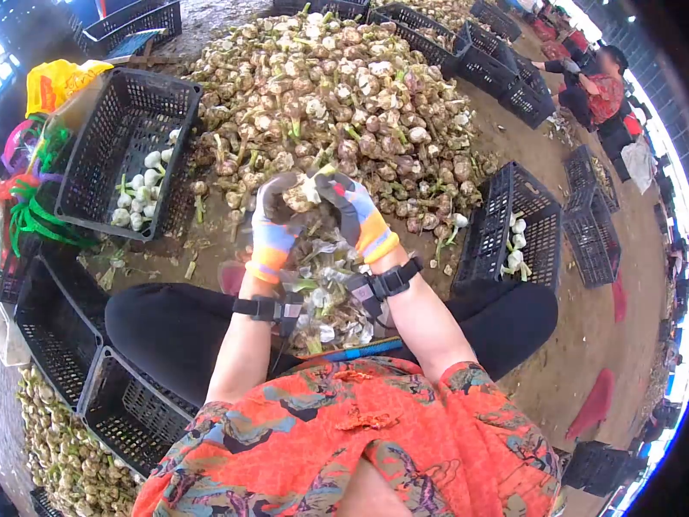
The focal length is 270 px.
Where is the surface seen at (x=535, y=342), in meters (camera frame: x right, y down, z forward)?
(0.491, 0.205, 0.512)

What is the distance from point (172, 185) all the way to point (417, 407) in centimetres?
86.3

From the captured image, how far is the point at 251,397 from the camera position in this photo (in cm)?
24.4

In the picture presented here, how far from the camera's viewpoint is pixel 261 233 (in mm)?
366

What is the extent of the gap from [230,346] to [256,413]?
132 millimetres

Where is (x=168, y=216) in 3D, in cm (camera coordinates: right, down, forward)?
(-54.4, -13.4, 68.6)

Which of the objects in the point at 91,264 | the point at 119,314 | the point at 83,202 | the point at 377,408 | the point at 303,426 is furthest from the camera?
the point at 91,264

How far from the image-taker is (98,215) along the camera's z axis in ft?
1.71

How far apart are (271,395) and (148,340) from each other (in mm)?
218

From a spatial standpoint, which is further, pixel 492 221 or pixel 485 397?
pixel 492 221

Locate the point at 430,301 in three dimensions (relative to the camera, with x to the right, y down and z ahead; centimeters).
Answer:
(12.0, 5.8, 34.9)

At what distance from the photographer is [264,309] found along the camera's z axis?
0.36m

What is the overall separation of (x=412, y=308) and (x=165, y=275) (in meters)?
0.69

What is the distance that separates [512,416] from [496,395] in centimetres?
4.3

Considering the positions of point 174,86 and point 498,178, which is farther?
point 498,178

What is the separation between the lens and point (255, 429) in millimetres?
204

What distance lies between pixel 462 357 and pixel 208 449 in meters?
0.33

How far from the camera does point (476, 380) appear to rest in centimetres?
26.1

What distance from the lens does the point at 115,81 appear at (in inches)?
15.58

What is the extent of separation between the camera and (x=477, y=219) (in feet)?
2.81

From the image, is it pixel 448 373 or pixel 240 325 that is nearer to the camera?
pixel 448 373

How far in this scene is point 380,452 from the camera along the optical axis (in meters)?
0.17

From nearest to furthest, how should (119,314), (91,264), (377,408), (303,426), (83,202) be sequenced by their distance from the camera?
(303,426) < (377,408) < (119,314) < (83,202) < (91,264)
